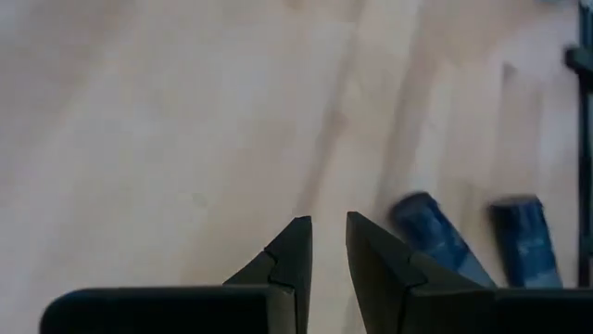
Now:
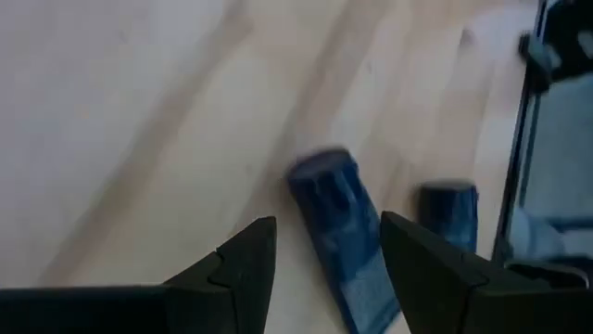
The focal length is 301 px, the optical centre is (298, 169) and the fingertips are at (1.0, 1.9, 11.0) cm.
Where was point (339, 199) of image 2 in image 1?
[429, 230]
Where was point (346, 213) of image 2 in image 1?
[436, 238]
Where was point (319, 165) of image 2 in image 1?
[408, 206]
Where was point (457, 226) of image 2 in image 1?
[529, 233]
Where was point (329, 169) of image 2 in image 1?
[416, 207]
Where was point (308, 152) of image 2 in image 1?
[398, 198]
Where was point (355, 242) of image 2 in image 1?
[447, 256]
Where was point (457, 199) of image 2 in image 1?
[521, 211]
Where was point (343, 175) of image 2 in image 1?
[428, 209]
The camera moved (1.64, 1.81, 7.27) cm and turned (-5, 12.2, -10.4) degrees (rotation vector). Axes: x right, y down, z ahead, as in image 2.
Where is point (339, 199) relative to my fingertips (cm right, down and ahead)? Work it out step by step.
Match in image 1: (429, 230)
Lens distortion: small
With the camera's turn undone = (429, 230) rotated by (5, -12.2, 10.4) degrees = (348, 216)
Disparity in y = 216 - 199 = 17 px
Pixels from centre = 216 - 169 = 47 px
Depth = (focal length · move down - pixels from centre · move ahead) / disparity = (301 · 1.81 - 47 · 7.27) / 17 = (544.81 - 341.69) / 17 = 203.12 / 17 = 11.9 cm
Right of the camera = (x - centre x) · depth / focal length = (339 - 298) · 11.9 / 301 = 1.6 cm
Down from the camera = (y - centre y) · depth / focal length = (199 - 169) · 11.9 / 301 = 1.2 cm
Offset = (right, down, depth) - fingertips = (1.6, 1.2, 11.9) - (1.0, 1.9, 11.0) = (0.6, -0.7, 0.9) cm
Between the fingers? maybe
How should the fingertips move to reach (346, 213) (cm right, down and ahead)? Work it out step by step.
Match in image 1: (436, 238)
Lens distortion: small
With the camera's turn undone = (436, 238) rotated by (5, -12.2, 10.4) degrees = (352, 224)
Disparity in y = 224 - 213 = 11 px
Pixels from centre = 224 - 169 = 55 px
Depth = (focal length · move down - pixels from centre · move ahead) / disparity = (301 · 1.81 - 55 · 7.27) / 11 = (544.81 - 399.85) / 11 = 144.96 / 11 = 13.2 cm
Right of the camera = (x - centre x) · depth / focal length = (346 - 298) · 13.2 / 301 = 2.1 cm
Down from the camera = (y - centre y) · depth / focal length = (213 - 169) · 13.2 / 301 = 1.9 cm
Offset = (right, down, depth) - fingertips = (2.1, 1.9, 13.2) - (1.0, 1.9, 11.0) = (1.1, 0.0, 2.2) cm
Between the fingers? no
